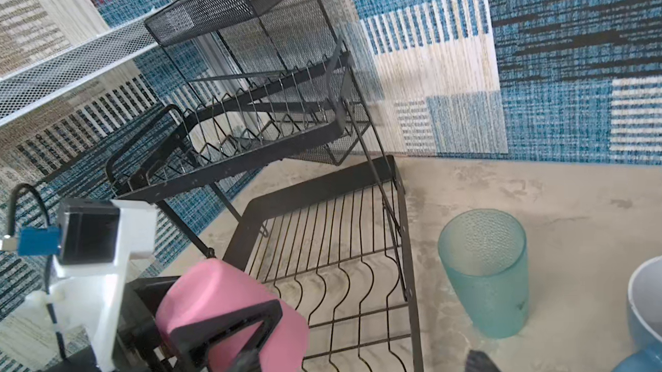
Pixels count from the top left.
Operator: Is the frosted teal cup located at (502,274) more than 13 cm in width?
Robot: Nope.
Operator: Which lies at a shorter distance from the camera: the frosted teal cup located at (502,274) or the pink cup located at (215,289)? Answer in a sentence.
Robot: The pink cup is nearer the lens.
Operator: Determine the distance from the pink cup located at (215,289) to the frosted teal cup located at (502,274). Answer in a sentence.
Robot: My estimate is 22.8 cm.
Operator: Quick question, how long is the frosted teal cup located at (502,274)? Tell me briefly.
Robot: Around 12.4 cm long.
